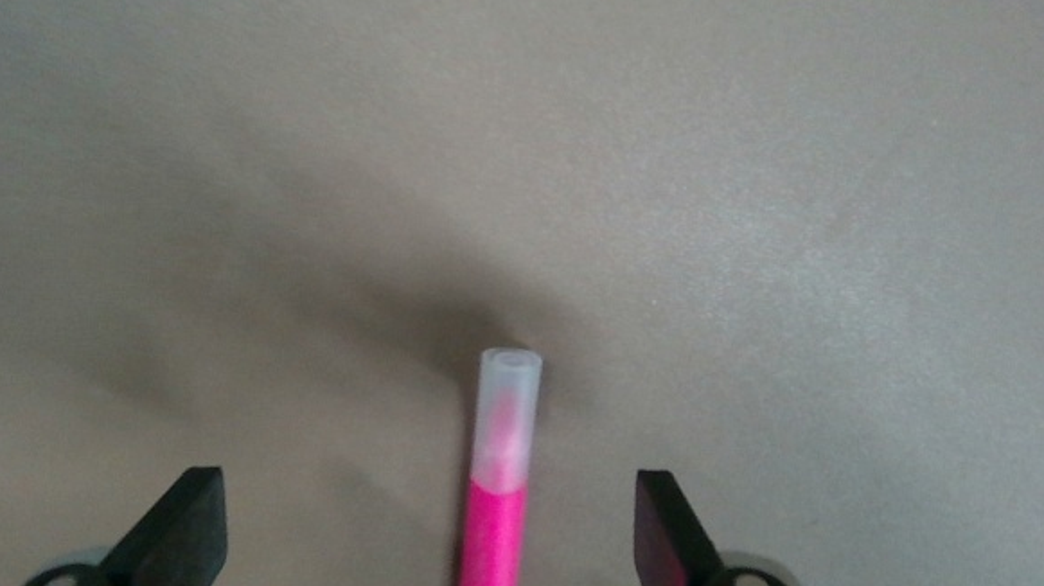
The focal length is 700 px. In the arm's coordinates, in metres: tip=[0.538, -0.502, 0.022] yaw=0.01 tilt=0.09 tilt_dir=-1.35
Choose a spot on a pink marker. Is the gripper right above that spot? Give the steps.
Pink marker: at (493, 549)
Spot straight below the gripper: (436, 460)
Error right in the picture ~ 0.015 m
Error up in the picture ~ -0.023 m
Picture right, in the arm's axes = (cos(yaw), sin(yaw)) = (cos(0.01), sin(0.01)) = (1.000, 0.010)
Picture up, in the arm's axes = (-sin(yaw), cos(yaw)) = (-0.010, 1.000)
Move = error right * picture right + error up * picture up = 0.015 * (1.000, 0.010) + (-0.023) * (-0.010, 1.000) = (0.015, -0.023) m
New position = tip + move = (0.538, -0.502) + (0.015, -0.023) = (0.553, -0.525) m
Distance to move = sqrt(0.015**2 + (-0.023)**2) = 0.027 m
Lined up (within 0.02 m)? 0.027 >= 0.02, so no
